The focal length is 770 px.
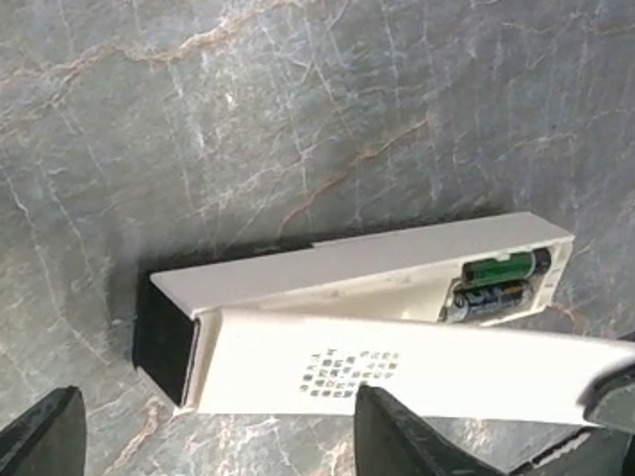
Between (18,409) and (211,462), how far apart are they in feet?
0.222

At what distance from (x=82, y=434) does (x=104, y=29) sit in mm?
81

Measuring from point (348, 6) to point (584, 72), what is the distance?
0.117m

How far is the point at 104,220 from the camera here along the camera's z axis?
0.558ft

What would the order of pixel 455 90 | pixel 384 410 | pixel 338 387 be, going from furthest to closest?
pixel 455 90 > pixel 338 387 > pixel 384 410

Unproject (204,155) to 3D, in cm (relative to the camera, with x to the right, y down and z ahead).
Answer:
(-2.7, -1.9, 18.4)

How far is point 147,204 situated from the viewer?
17.7 centimetres

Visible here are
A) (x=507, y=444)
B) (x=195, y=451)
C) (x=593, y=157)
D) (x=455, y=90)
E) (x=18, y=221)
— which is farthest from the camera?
(x=507, y=444)

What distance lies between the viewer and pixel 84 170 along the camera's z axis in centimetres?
16.3

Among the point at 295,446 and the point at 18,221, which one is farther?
the point at 295,446

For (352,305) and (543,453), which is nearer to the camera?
(352,305)

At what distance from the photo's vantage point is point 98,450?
0.623 feet

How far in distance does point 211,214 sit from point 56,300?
0.044 m

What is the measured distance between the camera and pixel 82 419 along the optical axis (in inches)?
5.37

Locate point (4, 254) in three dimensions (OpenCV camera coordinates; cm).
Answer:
(-6.6, 0.3, 15.6)

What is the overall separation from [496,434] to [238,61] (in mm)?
218

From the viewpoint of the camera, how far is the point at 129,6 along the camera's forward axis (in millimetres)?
159

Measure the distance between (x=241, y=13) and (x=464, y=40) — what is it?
8.1 centimetres

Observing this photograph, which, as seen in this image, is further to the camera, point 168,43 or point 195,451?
point 195,451

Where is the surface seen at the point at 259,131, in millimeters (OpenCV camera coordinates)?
(-15, -26, 193)

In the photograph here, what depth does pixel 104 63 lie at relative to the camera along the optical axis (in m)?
0.159

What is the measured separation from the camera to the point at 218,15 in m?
0.174

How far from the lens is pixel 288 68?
0.192 metres
